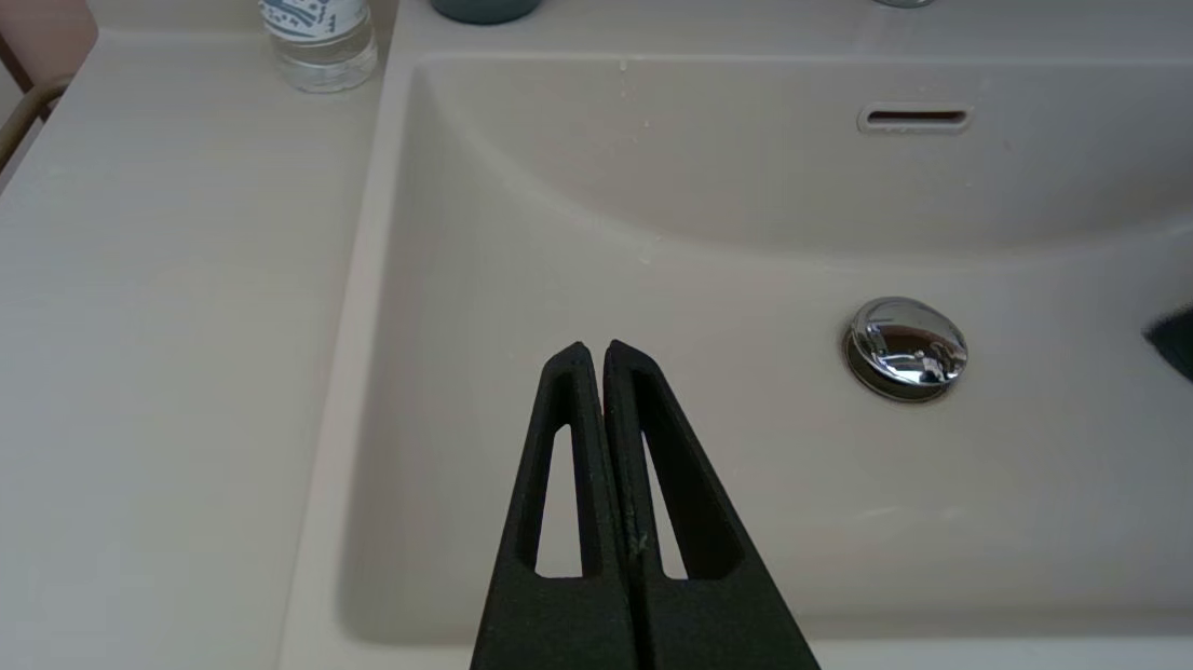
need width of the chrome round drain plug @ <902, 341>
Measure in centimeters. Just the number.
7.0
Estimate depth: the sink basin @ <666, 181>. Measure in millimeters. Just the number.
450
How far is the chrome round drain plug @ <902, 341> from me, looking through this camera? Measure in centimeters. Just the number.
43.4
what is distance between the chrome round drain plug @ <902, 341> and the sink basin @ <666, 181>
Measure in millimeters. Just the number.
178
